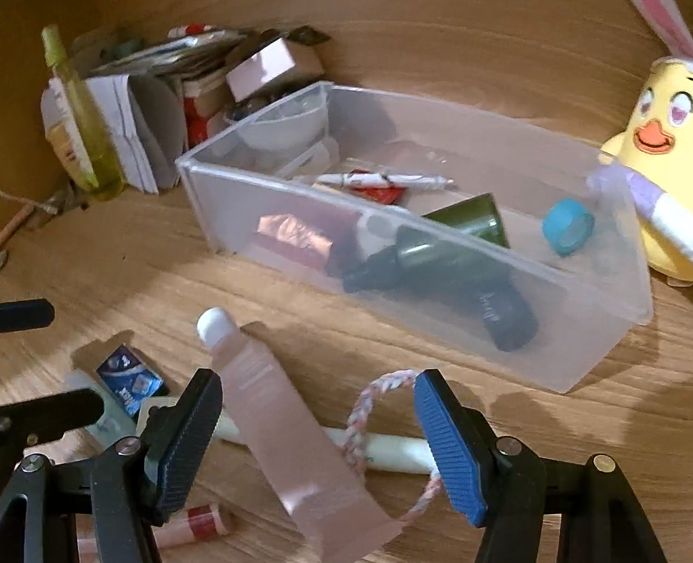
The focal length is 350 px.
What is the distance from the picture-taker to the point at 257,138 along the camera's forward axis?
239mm

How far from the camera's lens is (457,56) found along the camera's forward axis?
276 mm

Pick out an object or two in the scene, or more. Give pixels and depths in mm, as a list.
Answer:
- pink tube (291, 432): 131 mm
- teal tape roll (569, 227): 202 mm
- pen (388, 179): 268 mm
- dark green tube (442, 272): 148 mm

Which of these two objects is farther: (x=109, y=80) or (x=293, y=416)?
(x=109, y=80)

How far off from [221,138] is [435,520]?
9.71 inches

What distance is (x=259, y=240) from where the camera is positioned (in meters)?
0.211

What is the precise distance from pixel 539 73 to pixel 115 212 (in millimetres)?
444

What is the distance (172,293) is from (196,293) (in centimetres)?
1.9

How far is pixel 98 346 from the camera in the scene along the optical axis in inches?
7.45

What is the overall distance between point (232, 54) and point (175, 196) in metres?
0.148

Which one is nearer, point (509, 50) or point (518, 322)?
point (518, 322)

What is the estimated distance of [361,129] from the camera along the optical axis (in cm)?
29.4

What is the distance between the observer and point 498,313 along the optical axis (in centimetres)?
14.6

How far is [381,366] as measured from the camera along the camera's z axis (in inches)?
7.02

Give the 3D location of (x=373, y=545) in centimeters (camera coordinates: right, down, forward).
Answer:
(1.1, 9.1, 9.7)

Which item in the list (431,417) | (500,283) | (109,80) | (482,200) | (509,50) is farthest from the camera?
(509,50)

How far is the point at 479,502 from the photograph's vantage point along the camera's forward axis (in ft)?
0.203

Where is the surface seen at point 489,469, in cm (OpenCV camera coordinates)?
(3.4, 4.3, 6.9)
